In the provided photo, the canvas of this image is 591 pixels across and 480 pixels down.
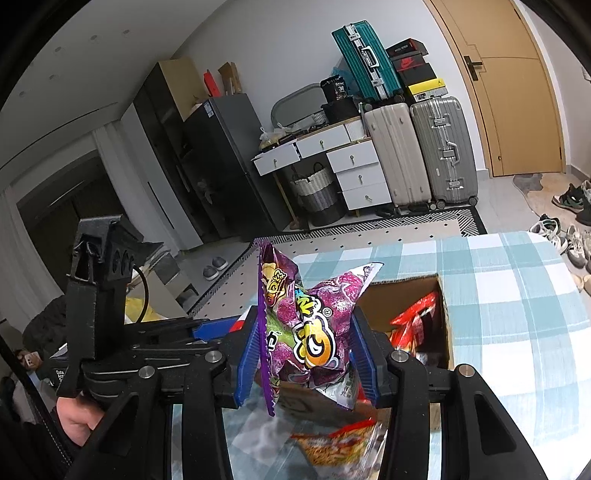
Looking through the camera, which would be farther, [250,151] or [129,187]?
[129,187]

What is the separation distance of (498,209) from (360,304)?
143.7 cm

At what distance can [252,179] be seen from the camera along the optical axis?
1.833 m

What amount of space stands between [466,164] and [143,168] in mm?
3339

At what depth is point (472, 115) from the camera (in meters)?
1.218

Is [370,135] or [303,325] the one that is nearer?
[303,325]

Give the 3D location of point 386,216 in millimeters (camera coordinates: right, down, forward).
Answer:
(652, -177, 1583)

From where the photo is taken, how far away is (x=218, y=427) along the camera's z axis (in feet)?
0.148

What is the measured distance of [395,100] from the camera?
1184 mm

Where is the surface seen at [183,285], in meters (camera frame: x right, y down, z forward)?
(-0.892, 0.345, 1.666)

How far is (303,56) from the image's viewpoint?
4.908 feet

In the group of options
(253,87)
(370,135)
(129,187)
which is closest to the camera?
(370,135)

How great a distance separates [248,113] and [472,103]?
1893 millimetres

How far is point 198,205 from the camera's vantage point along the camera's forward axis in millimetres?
2383

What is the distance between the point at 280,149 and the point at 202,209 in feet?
4.049

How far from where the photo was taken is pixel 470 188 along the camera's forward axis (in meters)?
1.165

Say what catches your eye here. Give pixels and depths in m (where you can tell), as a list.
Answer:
- box (444,331)
- purple snack bag (313,327): 0.102 m

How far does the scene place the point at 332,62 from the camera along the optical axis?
1.445 m
